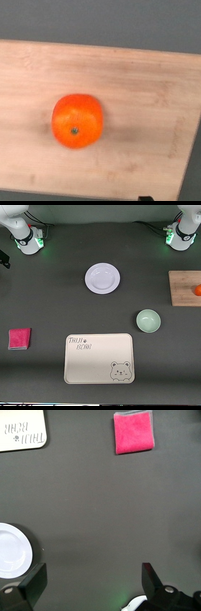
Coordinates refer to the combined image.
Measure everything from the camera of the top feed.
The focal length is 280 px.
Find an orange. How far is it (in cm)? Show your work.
Location: (76, 121)
Edges: (77, 93), (77, 148)
Span in the image = 148 - 93 = 55 px
Actual span ≈ 7.1 cm
Depth = focal length · actual span / span in the image = 280 · 7.1 / 55 = 36.1 cm
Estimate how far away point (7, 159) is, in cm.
43.2
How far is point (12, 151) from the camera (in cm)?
42.5
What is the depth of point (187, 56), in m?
0.35
